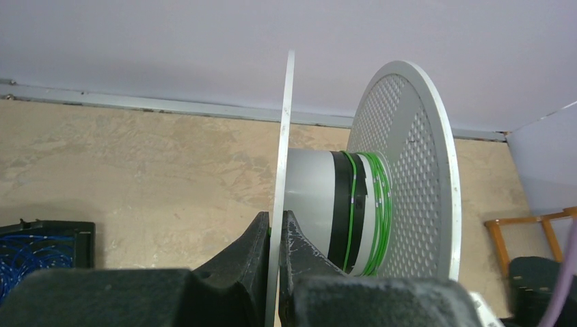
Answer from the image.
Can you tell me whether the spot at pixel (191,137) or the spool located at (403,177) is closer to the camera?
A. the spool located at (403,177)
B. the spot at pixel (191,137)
A
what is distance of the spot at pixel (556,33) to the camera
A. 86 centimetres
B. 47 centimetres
B
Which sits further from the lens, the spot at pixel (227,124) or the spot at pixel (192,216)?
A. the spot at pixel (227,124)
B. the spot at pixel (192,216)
A
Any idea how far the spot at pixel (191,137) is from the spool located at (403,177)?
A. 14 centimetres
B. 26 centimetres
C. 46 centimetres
C
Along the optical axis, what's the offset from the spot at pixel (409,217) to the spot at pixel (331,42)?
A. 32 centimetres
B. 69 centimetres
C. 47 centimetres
A
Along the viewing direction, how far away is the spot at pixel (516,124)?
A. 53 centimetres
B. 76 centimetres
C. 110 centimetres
B
